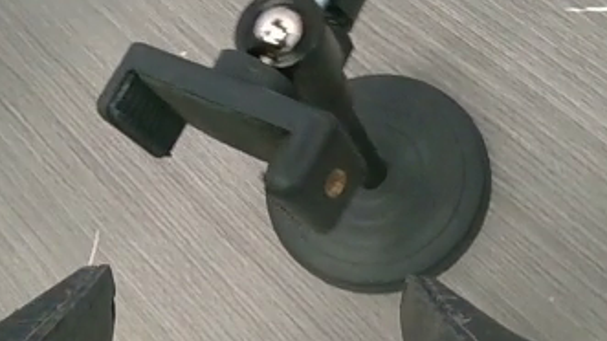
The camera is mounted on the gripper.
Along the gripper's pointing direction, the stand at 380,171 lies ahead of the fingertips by 0.149 metres.
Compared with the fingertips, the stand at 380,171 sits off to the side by 0.056 metres right.
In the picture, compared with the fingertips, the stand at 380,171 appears higher.
